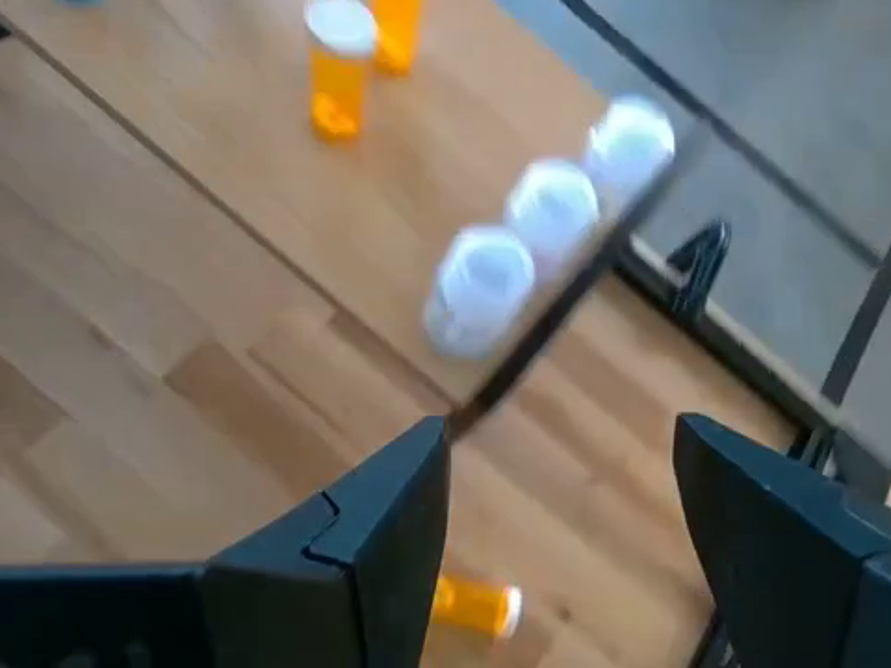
Question: Please say which is farther from the gripper's fingertips: the orange bottle at pixel (401, 38) or the white cap at pixel (336, 36).
Answer: the orange bottle

Question: Using the wrist camera's axes, express the position of the yellow medicine bottle at pixel (331, 112) relative to the white cap at pixel (336, 36) as left/right, up/down and forward/back distances. Use centimetres. Roughly is fine.
Answer: left by 1 cm / down by 2 cm / forward by 4 cm

